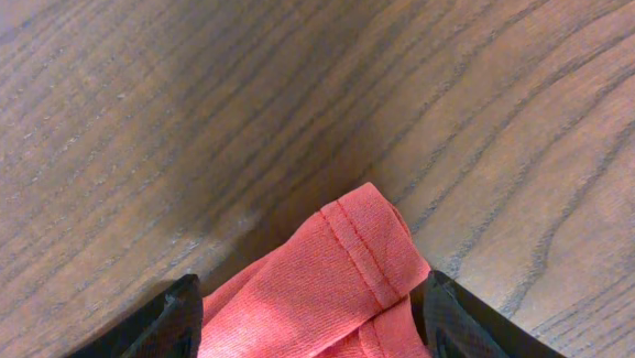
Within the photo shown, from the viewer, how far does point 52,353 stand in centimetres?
13.6

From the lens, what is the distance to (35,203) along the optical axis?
133 millimetres

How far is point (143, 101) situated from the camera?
0.423 feet

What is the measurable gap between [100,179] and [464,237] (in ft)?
0.44

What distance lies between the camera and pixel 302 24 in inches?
4.91

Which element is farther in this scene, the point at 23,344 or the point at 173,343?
the point at 23,344

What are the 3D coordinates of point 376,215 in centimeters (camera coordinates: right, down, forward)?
(1.8, 1.1, 10.9)

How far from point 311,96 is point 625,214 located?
11.5 centimetres

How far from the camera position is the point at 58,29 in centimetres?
12.8

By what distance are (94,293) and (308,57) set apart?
119 mm

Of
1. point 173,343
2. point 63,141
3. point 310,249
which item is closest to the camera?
point 173,343

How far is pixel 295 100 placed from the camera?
126 millimetres

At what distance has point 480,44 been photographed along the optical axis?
12.2 centimetres

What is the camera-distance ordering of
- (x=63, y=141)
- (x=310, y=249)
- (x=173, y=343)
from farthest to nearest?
(x=63, y=141), (x=310, y=249), (x=173, y=343)

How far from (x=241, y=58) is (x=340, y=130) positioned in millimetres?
44

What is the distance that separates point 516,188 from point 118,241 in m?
0.14

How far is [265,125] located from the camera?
0.418ft

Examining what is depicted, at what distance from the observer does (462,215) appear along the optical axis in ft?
0.41

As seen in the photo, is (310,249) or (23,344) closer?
(310,249)

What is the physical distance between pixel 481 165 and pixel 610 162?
0.04 meters

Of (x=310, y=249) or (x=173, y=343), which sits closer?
(x=173, y=343)

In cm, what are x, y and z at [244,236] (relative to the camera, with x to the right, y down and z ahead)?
(-2.6, 2.1, 13.0)

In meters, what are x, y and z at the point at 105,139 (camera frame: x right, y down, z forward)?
(-0.079, -0.015, 0.130)
